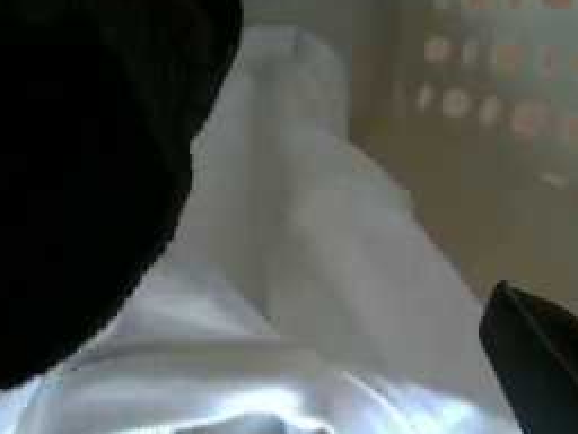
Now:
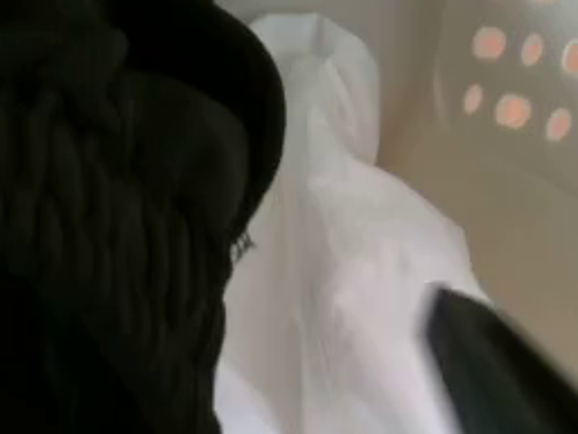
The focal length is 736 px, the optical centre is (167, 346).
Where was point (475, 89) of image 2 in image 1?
[426, 87]
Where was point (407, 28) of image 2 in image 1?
[370, 39]
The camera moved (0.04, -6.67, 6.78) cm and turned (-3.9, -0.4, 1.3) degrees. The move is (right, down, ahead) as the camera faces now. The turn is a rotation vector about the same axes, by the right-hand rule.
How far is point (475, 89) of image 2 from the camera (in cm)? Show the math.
In image 1: (426, 87)
Lens distortion: small
With the camera's turn undone = (426, 87) rotated by (3.9, 0.4, -1.3) degrees = (432, 22)
Disparity in y = 22 − 89 = -67 px
Pixels from centre = 22 − 346 = -324 px
Depth = (focal length × move down − pixels from centre × move ahead) / disparity = (736 × (-6.67) − (-324) × 6.78) / (-67) = (-4909.12 − (-2196.72)) / (-67) = -2712.4 / (-67) = 40.5 cm
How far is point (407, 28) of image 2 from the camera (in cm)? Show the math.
In image 1: (370, 39)
Lens distortion: small
With the camera's turn undone = (370, 39) rotated by (3.9, 0.4, -1.3) degrees = (374, -27)
Disparity in y = -27 − 28 = -55 px
Pixels from centre = -27 − 346 = -373 px
Depth = (focal length × move down − pixels from centre × move ahead) / disparity = (736 × (-6.67) − (-373) × 6.78) / (-55) = (-4909.12 − (-2528.94)) / (-55) = -2380.18 / (-55) = 43.3 cm
